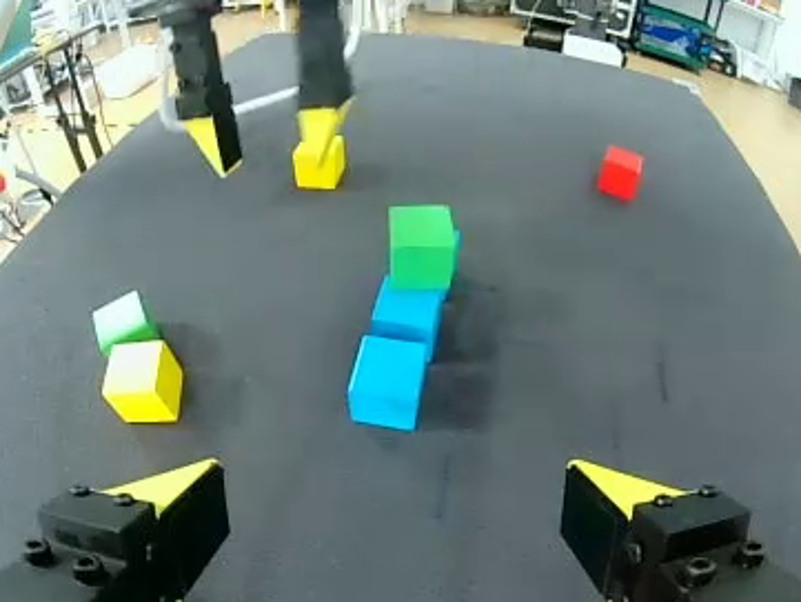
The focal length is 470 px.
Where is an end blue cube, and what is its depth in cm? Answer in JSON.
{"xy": [389, 369], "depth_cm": 20.1}
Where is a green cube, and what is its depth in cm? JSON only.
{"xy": [420, 229], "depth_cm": 21.9}
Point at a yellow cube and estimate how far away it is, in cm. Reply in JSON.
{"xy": [143, 385], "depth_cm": 18.9}
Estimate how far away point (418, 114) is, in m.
0.426
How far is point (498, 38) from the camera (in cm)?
298.1
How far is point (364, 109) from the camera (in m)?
0.431
